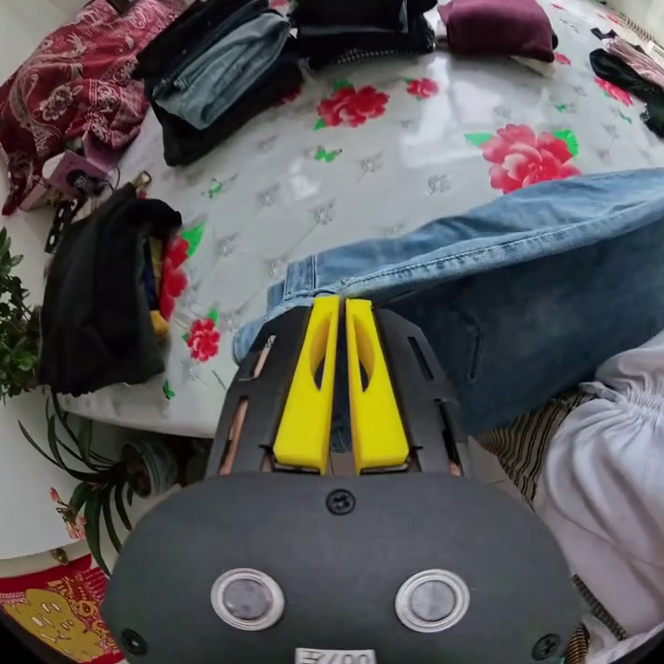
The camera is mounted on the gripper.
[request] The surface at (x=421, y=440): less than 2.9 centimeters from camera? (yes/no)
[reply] no
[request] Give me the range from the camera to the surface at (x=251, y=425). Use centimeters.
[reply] 7.2 centimeters
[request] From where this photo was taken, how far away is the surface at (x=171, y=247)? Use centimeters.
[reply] 45.4 centimeters
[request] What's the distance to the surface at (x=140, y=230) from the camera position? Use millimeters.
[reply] 371 millimeters
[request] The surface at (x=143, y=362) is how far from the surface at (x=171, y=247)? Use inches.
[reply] 9.3 inches
